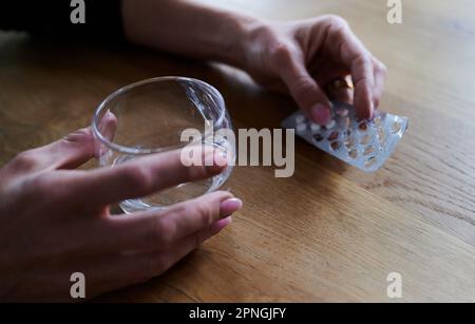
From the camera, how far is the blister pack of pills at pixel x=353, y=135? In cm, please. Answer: around 47.8 cm
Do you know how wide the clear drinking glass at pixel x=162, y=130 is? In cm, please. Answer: around 8.3 cm
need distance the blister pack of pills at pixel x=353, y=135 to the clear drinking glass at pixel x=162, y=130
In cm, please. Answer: around 12.5 cm
